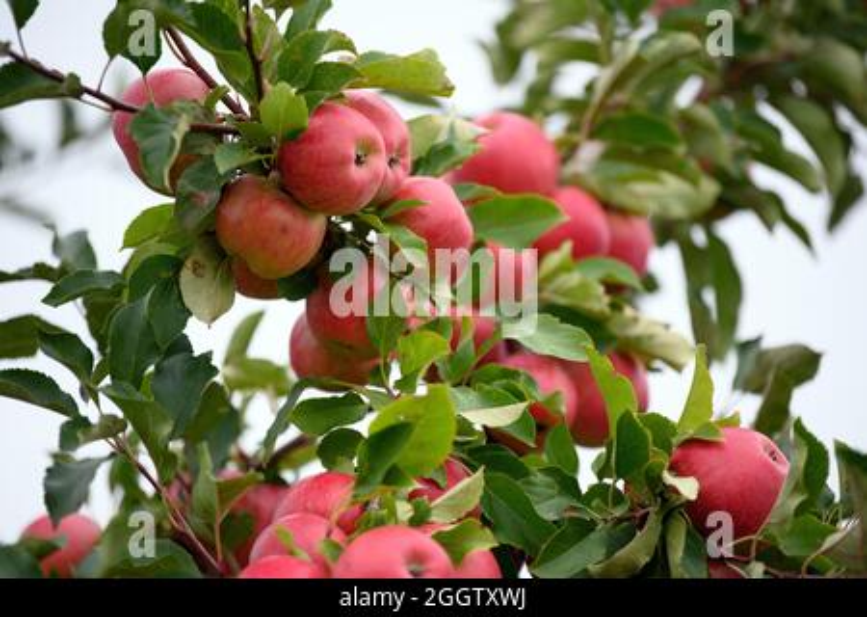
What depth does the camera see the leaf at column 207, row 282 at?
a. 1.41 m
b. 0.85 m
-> a
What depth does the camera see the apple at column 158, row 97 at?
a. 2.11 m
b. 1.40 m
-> b
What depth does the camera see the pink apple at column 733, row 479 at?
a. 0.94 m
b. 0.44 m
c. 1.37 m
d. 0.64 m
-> c
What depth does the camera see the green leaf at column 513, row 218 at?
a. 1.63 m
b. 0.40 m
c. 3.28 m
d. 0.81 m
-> a
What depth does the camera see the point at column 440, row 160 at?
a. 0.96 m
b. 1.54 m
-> b
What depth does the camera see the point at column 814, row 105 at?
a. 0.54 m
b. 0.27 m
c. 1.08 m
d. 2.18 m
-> d
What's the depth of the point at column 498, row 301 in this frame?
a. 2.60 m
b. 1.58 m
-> b
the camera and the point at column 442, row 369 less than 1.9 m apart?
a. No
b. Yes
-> b
